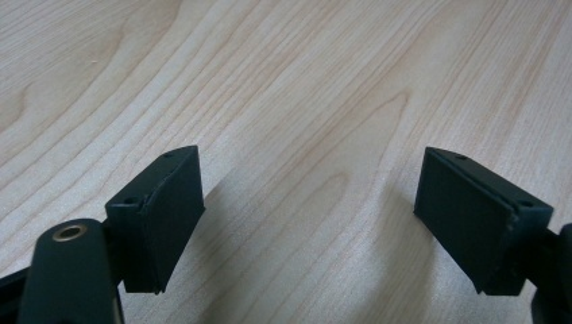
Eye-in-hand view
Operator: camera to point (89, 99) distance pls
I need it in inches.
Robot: 5.1 in.
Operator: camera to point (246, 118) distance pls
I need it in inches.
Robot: 5.0 in.
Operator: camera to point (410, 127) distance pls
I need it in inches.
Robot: 4.9 in.
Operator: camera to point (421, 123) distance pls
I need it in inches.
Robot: 5.0 in.
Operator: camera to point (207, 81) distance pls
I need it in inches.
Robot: 5.3 in.
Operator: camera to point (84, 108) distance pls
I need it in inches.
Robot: 5.0 in.
